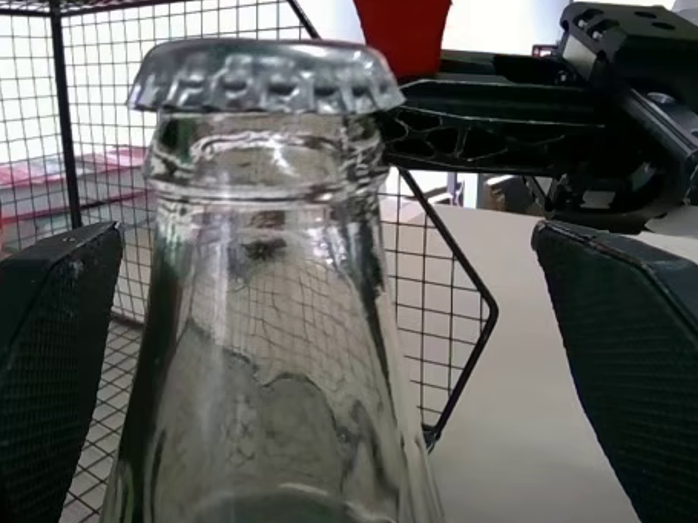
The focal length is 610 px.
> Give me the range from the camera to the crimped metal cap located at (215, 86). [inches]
3.0
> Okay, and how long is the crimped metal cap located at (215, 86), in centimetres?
3.4
